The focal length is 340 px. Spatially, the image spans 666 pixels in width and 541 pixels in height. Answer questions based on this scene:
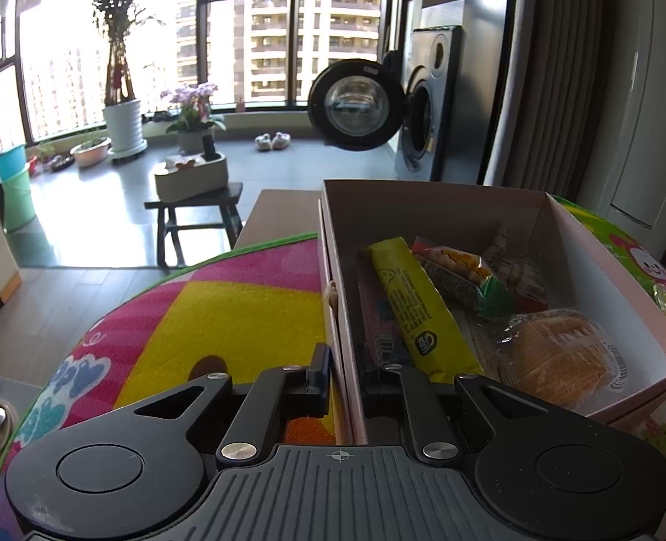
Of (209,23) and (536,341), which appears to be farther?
(209,23)

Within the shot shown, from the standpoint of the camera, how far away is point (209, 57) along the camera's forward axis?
207.3cm

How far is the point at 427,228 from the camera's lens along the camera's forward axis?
0.254 metres

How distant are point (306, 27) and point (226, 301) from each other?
2500 millimetres

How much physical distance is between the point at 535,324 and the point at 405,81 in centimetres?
183.5

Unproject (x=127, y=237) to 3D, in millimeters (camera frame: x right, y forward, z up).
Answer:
(-859, 1236, 135)

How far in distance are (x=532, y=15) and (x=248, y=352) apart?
0.924 metres

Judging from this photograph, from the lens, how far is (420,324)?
0.556ft

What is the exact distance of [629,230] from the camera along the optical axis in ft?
2.042

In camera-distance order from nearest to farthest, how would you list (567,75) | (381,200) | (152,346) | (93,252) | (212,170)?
(152,346)
(381,200)
(567,75)
(212,170)
(93,252)

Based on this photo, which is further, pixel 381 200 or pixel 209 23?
pixel 209 23

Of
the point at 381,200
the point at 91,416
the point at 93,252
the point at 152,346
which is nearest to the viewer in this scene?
the point at 91,416

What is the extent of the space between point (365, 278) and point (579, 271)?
16.8 centimetres

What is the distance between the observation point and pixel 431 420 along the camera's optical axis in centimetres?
7.0

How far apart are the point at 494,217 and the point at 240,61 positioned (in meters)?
2.539

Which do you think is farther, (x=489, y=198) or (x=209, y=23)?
(x=209, y=23)

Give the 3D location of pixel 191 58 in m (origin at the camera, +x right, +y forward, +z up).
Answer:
(-1.066, 2.044, 1.587)

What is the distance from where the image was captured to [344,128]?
167.8 cm

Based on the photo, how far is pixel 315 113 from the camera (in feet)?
5.339

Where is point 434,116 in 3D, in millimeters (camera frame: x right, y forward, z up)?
(402, 1218, 615)

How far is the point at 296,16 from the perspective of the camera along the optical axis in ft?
6.325

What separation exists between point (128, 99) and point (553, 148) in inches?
98.77

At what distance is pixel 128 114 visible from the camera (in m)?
1.862
